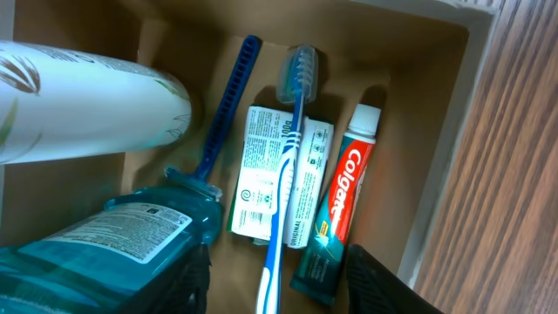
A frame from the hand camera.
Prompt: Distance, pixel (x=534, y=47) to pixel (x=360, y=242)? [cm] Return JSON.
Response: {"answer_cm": 17.3}

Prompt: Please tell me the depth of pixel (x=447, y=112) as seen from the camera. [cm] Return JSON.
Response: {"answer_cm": 10.7}

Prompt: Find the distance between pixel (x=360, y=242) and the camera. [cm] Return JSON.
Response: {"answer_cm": 18.1}

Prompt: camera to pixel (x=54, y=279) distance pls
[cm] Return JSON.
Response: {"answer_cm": 10.3}

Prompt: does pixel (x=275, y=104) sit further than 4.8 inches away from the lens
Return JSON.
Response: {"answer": true}

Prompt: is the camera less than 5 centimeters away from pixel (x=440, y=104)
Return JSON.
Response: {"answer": false}

